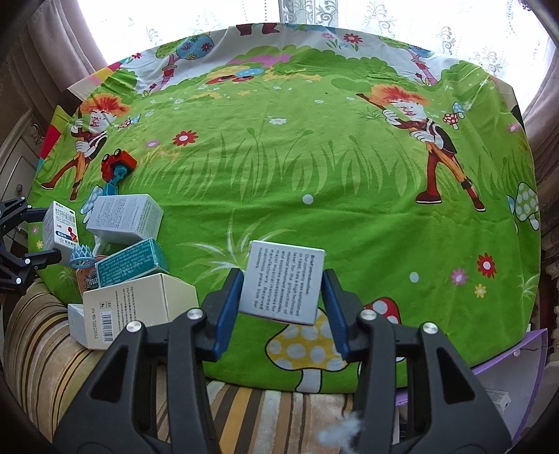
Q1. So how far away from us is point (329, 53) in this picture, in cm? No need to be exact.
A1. 35 centimeters

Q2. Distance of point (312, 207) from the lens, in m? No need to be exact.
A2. 0.19 meters

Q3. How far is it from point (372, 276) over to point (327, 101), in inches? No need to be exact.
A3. 10 inches

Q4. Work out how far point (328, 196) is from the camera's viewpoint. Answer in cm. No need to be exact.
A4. 20 centimeters

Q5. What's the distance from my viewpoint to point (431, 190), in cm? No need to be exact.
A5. 19 centimeters

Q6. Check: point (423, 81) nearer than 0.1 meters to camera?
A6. No

